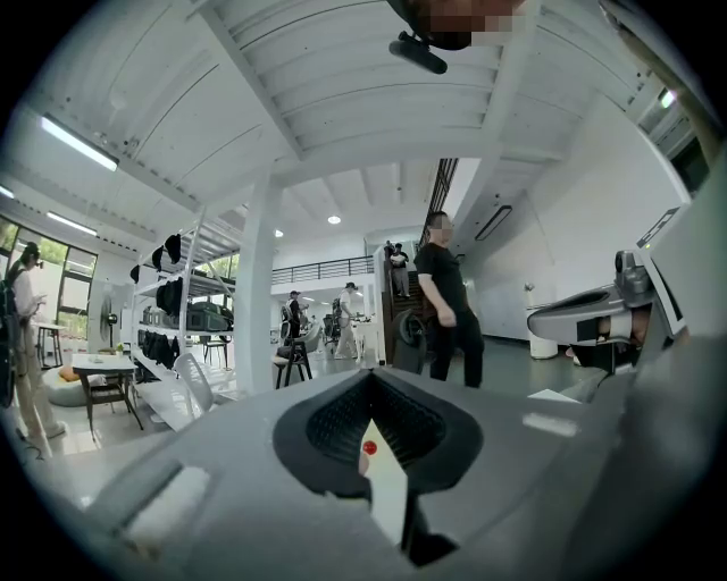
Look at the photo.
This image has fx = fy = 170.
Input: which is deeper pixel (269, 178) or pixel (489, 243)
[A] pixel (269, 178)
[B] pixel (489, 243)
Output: [B]
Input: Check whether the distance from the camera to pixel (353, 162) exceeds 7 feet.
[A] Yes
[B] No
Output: [B]
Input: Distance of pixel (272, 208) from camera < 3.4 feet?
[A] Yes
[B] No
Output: [B]
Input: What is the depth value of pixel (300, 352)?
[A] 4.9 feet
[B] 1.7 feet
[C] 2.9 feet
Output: [A]
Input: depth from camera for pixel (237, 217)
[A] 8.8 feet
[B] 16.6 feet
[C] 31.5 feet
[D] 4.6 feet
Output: [A]
